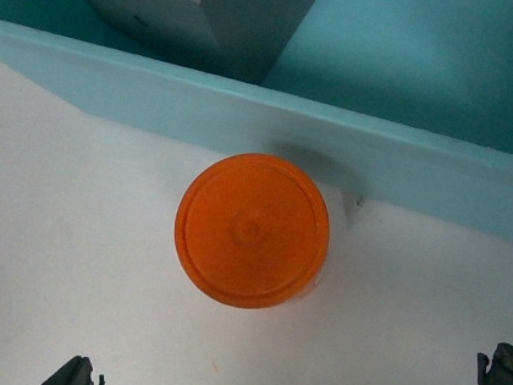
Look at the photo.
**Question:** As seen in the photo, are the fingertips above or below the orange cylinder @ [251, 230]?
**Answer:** In the photo, the fingertips are below the orange cylinder @ [251, 230].

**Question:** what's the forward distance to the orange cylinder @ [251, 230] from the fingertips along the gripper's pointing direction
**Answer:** Something like 5 centimeters.

